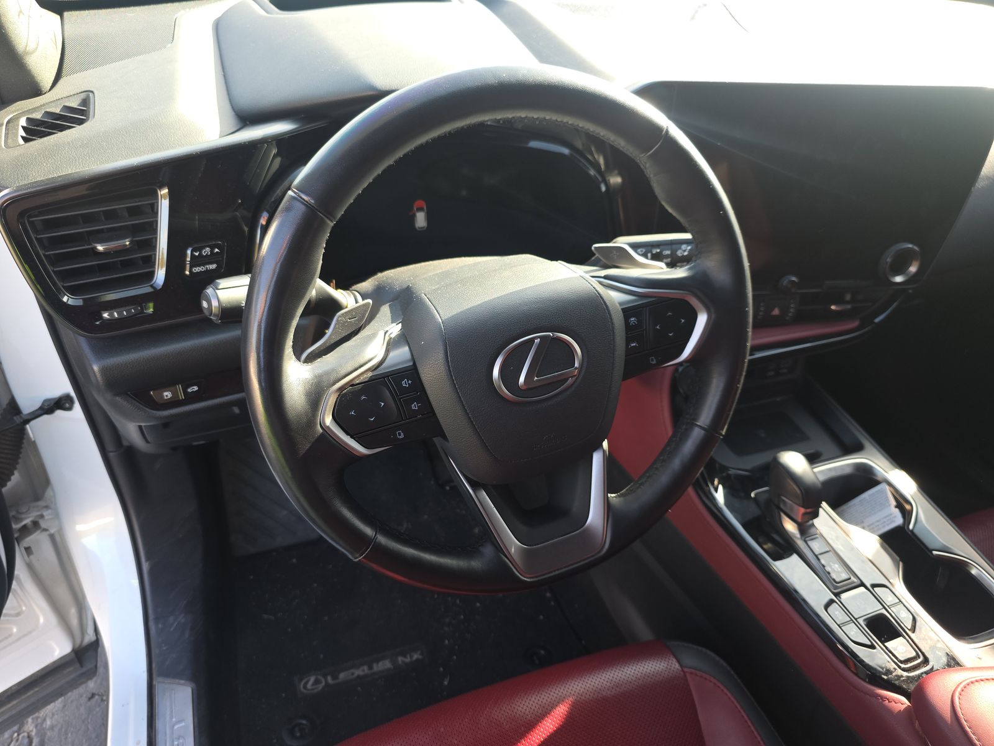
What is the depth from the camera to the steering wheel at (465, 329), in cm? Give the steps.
Edge pixels: (495, 68), (495, 593)
Real size parallel to the image plane ≈ 38.9 cm
Size in the image = 593 − 68 = 525 px
Focal length ≈ 660 px
Distance = focal length × real size ÷ size in the image = 660 × 38.9 ÷ 525 = 48.9 cm
